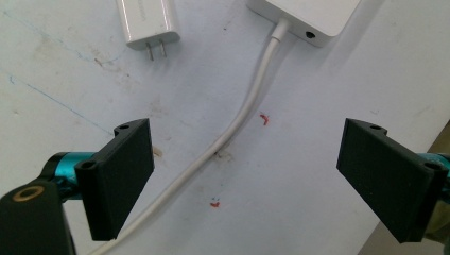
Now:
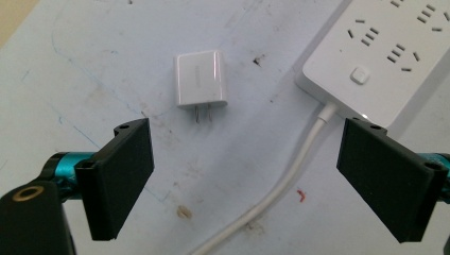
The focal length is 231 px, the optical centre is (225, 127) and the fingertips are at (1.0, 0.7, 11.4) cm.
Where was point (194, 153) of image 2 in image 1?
[155, 93]
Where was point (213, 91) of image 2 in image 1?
[160, 22]
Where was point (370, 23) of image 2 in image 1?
out of view
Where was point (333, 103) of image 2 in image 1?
[286, 20]
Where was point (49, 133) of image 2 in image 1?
[3, 95]
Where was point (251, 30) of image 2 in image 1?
out of view
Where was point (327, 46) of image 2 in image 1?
out of view
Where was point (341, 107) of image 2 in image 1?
[294, 24]
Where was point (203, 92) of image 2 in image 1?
[150, 25]
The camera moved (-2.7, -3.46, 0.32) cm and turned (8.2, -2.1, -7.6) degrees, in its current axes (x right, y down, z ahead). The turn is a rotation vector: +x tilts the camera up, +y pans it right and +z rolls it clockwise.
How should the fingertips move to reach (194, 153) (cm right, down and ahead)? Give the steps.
In image 1: (155, 93)
Lens distortion: small
Corrected for the turn = (155, 93) rotated by (-8.2, 2.1, 7.6) degrees = (168, 118)
Parallax in y = 118 − 153 = -35 px
Pixels from centre = 118 − 127 = -9 px
Depth = (focal length × move down − pixels from centre × move ahead) / parallax = (231 × (-3.46) − (-9) × 0.32) / (-35) = (-799.26 − (-2.88)) / (-35) = -796.38 / (-35) = 22.8 cm
Right of the camera = (x − centre x) × depth / focal length = (194 − 225) × 22.8 / 231 = -3.1 cm
Down from the camera = (y − centre y) × depth / focal length = (153 − 127) × 22.8 / 231 = 2.6 cm
Offset = (right, down, depth) − fingertips = (-3.1, 2.6, 22.8) − (1.0, 0.7, 11.4) = (-4.1, 1.9, 11.4) cm
Is that point where the fingertips would close? no
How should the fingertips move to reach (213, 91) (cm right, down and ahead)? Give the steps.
In image 1: (160, 22)
Lens distortion: small
Corrected for the turn = (160, 22) rotated by (-8.2, 2.1, 7.6) degrees = (184, 54)
Parallax in y = 54 − 91 = -37 px
Pixels from centre = 54 − 127 = -73 px
Depth = (focal length × move down − pixels from centre × move ahead) / parallax = (231 × (-3.46) − (-73) × 0.32) / (-37) = (-799.26 − (-23.36)) / (-37) = -775.9 / (-37) = 21.0 cm
Right of the camera = (x − centre x) × depth / focal length = (213 − 225) × 21.0 / 231 = -1.1 cm
Down from the camera = (y − centre y) × depth / focal length = (91 − 127) × 21.0 / 231 = -3.3 cm
Offset = (right, down, depth) − fingertips = (-1.1, -3.3, 21.0) − (1.0, 0.7, 11.4) = (-2.1, -4.0, 9.6) cm
Is that point where the fingertips would close? no
